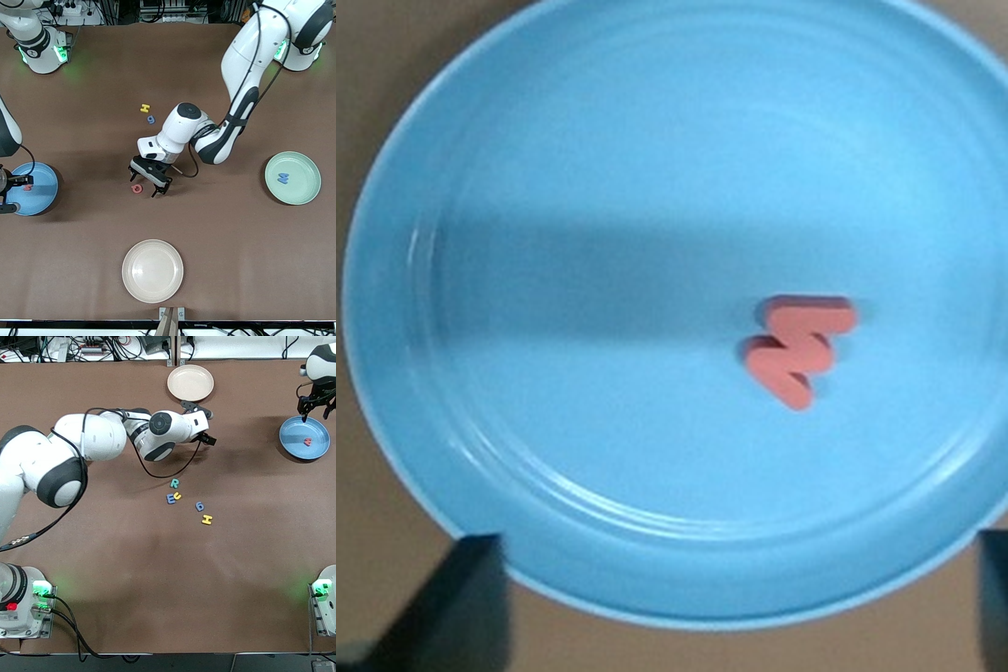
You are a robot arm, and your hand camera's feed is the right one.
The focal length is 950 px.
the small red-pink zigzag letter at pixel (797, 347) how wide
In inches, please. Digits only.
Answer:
1.0
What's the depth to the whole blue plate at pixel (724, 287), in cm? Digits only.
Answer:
26.0
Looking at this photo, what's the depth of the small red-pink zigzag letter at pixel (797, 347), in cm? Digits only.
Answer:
26.4
